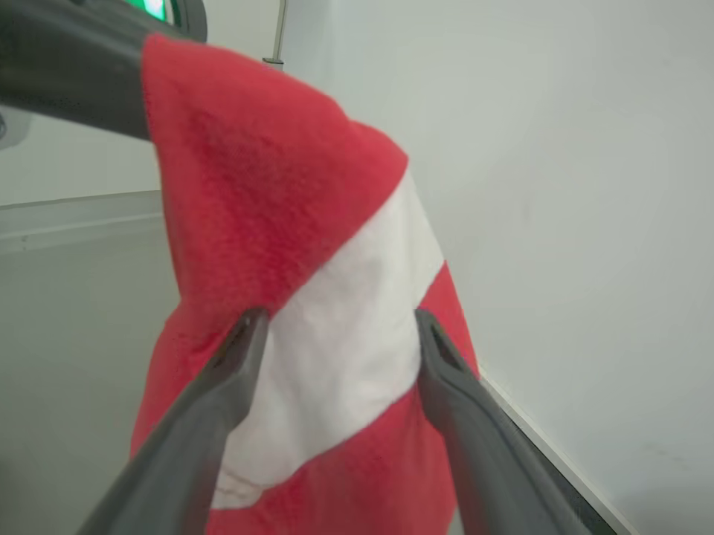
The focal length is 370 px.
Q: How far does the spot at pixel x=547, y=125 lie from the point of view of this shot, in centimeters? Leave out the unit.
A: 55.0
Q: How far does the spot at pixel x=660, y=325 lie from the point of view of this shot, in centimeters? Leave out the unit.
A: 46.5
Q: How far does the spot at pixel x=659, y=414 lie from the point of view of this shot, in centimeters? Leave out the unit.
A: 47.6
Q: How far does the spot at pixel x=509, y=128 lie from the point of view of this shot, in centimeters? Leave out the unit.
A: 60.0
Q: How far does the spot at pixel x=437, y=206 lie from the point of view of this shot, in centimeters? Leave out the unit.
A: 74.5
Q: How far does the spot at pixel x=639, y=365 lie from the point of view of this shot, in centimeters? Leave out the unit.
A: 49.0
